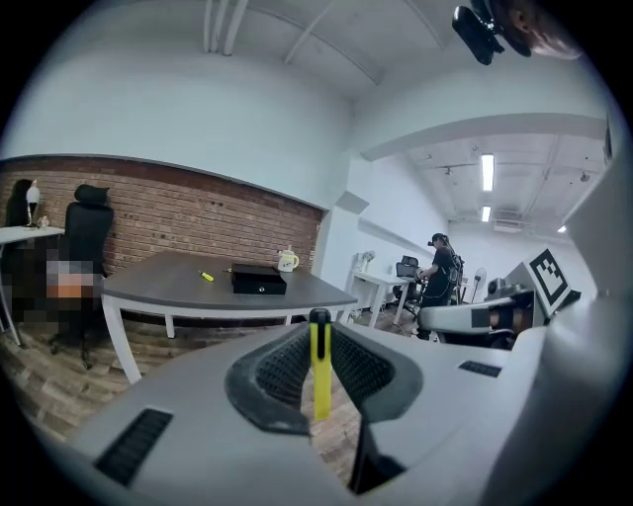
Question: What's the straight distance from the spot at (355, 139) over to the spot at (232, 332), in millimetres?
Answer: 2471 mm

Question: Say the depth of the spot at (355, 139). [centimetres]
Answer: 149.8 cm

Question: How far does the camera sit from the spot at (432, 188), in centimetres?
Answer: 307.2 cm

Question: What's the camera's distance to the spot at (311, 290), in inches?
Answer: 32.6 in

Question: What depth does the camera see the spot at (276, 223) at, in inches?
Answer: 55.7 in

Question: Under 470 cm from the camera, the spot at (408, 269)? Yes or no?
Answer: Yes

